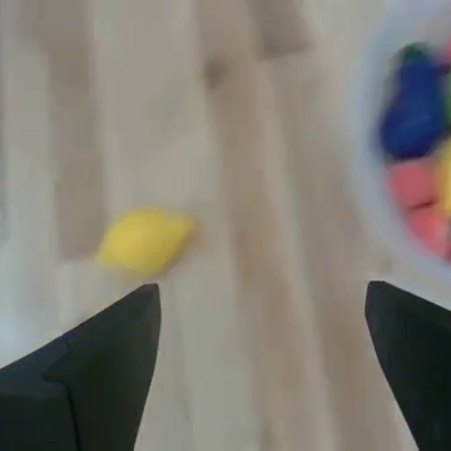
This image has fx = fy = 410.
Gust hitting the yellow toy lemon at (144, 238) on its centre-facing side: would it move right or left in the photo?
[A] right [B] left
[B]
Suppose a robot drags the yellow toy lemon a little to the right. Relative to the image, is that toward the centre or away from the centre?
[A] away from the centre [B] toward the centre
[B]
